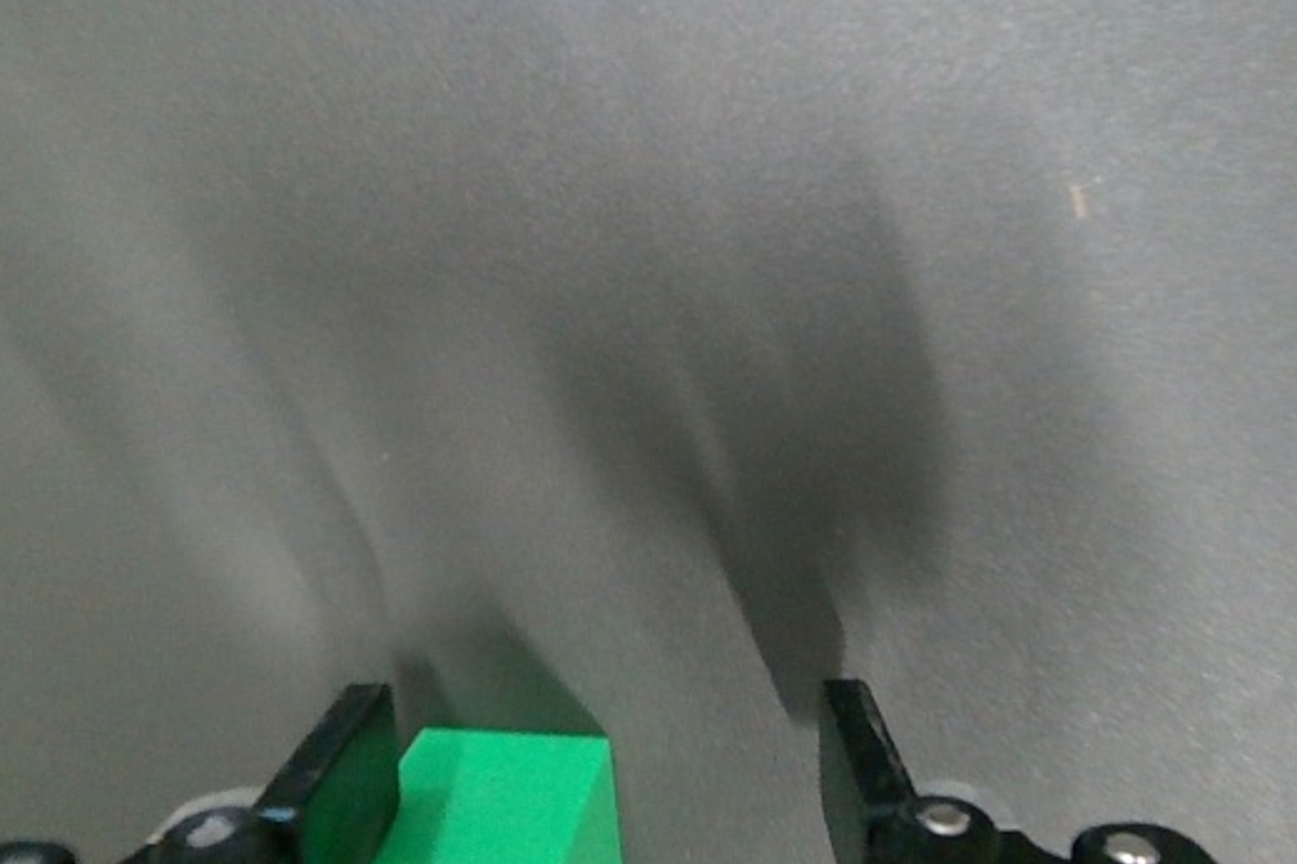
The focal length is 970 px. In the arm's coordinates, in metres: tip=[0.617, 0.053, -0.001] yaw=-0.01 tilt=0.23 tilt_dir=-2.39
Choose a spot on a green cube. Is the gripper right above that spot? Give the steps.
Green cube: at (491, 860)
Going straight down, the gripper lands at: (609, 764)
Gap right in the image: about -0.011 m
Gap up in the image: about 0.003 m
Image right, in the arm's axes = (cos(yaw), sin(yaw)) = (cos(-0.01), sin(-0.01)) = (1.000, -0.010)
Image up, in the arm's axes = (-sin(yaw), cos(yaw)) = (0.010, 1.000)
Move = gap right * image right + gap up * image up = -0.011 * (1.000, -0.010) + 0.003 * (0.010, 1.000) = (-0.011, 0.003) m
Target = tip + move = (0.617, 0.053) + (-0.011, 0.003) = (0.606, 0.056) m
Distance to move = sqrt((-0.011)^2 + 0.003^2) = 0.011 m
Lined up (within 0.02 m)? 0.011 < 0.02, so yes
